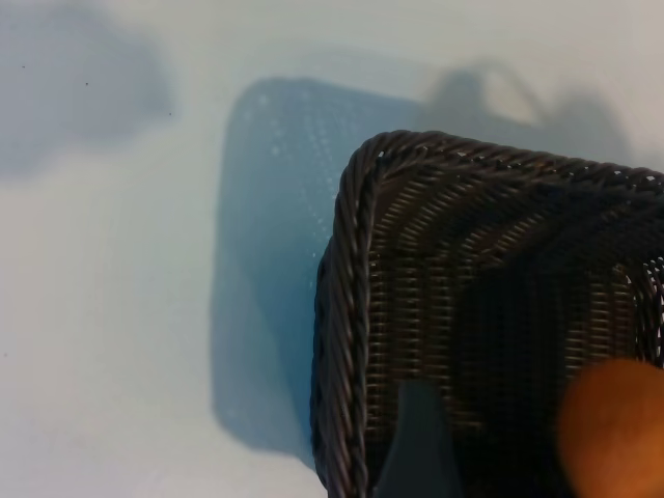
Measured from the camera, pixel (x=134, y=234) is twenty-seven centimetres away.
When pixel (x=563, y=334) and pixel (x=70, y=454) are compared by camera distance, the farther is pixel (x=563, y=334).
Between pixel (x=644, y=274) and pixel (x=249, y=185), the object deeper in the scene is pixel (x=644, y=274).
